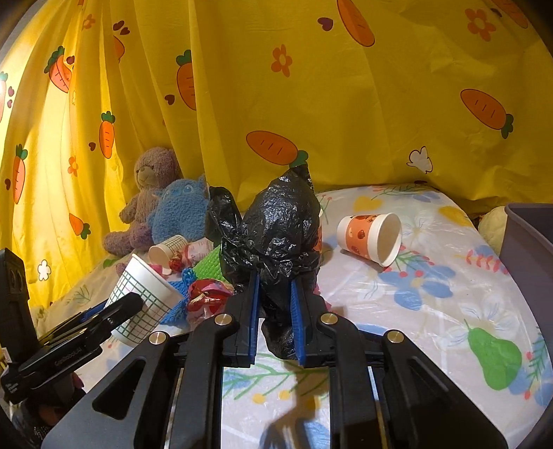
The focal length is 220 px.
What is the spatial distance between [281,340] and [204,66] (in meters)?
0.506

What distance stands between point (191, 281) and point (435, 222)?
0.379 metres

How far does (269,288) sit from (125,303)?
127 mm

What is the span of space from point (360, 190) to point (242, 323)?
447mm

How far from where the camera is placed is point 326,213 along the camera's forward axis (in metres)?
0.437

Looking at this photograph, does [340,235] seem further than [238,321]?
Yes

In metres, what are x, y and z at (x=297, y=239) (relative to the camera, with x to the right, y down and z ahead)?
(0.011, 0.008, 0.112)

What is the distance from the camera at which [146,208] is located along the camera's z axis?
61.3 cm

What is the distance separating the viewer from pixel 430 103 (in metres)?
0.316

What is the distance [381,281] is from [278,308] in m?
0.190

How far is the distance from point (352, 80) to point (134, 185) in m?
0.788

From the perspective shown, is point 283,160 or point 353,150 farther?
point 283,160

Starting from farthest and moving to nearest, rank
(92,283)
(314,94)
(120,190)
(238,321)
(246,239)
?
(120,190) → (92,283) → (314,94) → (246,239) → (238,321)

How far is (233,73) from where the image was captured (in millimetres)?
432

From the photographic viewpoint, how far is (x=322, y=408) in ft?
0.430

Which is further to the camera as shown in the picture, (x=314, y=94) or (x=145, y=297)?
(x=314, y=94)

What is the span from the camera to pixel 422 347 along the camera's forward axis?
148 millimetres

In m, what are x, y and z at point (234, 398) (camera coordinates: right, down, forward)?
(-0.040, 0.167, 0.155)

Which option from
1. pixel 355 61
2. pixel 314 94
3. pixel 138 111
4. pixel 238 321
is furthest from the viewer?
pixel 138 111

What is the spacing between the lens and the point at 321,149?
1.536 feet

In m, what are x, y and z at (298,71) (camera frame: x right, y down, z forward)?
(0.048, -0.324, 0.375)

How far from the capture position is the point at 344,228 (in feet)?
0.980

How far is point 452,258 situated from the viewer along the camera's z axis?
0.224m
